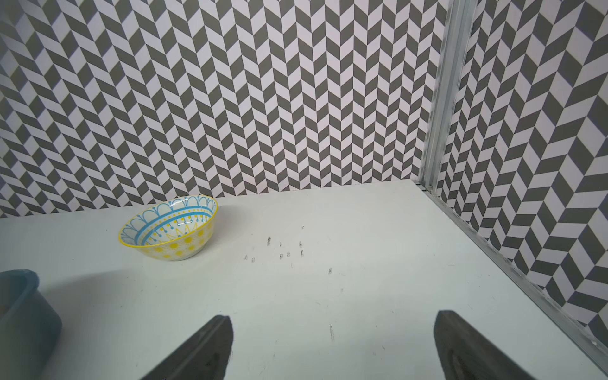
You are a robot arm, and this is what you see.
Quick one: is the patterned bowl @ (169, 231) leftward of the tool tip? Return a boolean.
True
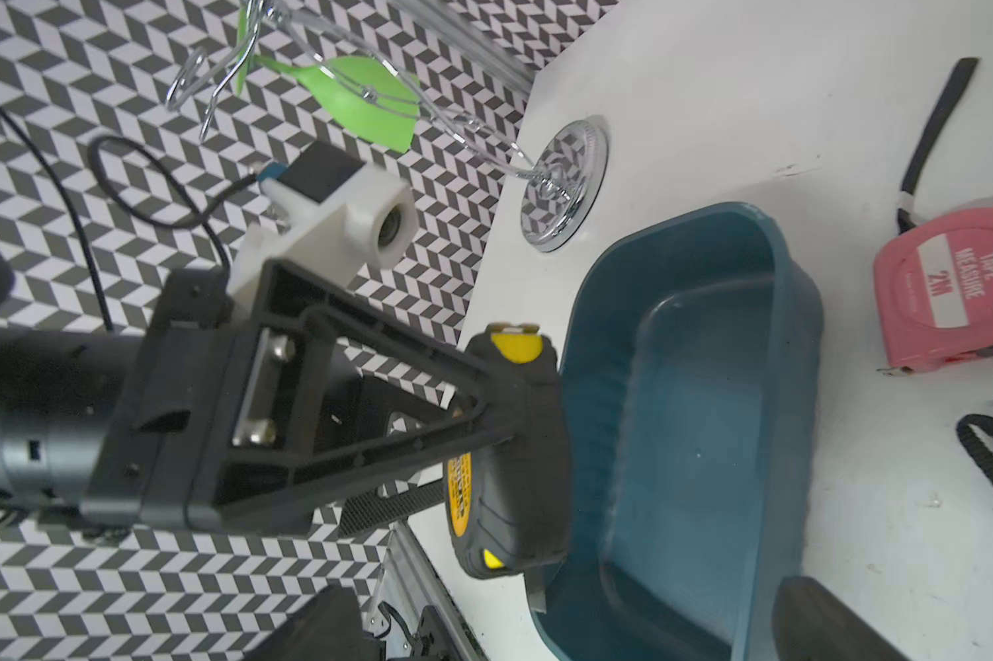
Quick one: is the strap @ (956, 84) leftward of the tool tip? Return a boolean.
False
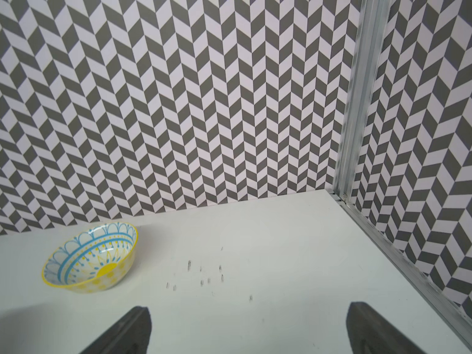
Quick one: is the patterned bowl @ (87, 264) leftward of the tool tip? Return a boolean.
True
